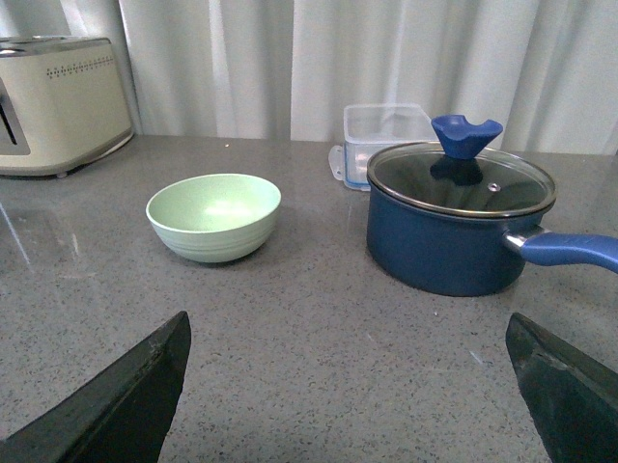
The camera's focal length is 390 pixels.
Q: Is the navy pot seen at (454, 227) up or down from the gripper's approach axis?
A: down
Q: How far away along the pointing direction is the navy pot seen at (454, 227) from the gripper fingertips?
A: 192 millimetres
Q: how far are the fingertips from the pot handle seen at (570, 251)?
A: 234 millimetres
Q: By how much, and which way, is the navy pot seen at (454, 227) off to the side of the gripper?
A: right: 106 millimetres
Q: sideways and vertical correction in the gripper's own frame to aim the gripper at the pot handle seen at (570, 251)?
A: right: 170 millimetres; down: 70 millimetres
